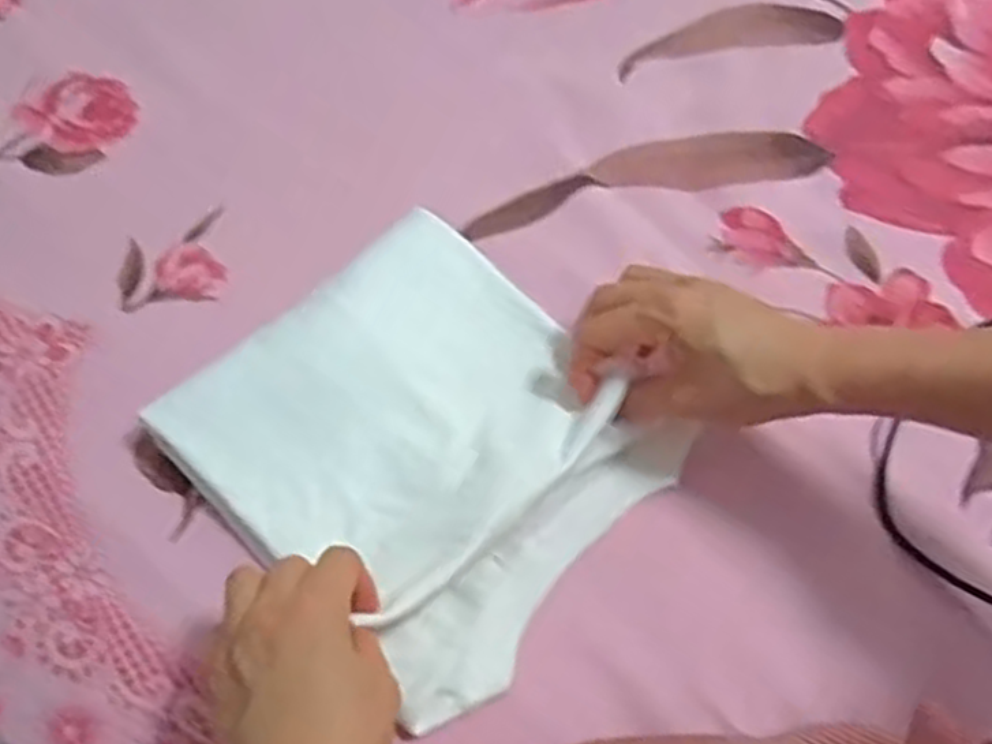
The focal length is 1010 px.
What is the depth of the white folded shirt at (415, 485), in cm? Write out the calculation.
Opposite edges: (216, 359), (505, 691)
Actual size ≈ 24.6 cm
Size in the image = sqrt((505 - 216)^2 + (691 - 359)^2) = 440 px
Depth = focal length * actual size / size in the image = 1010 * 24.6 / 440 = 56.5 cm
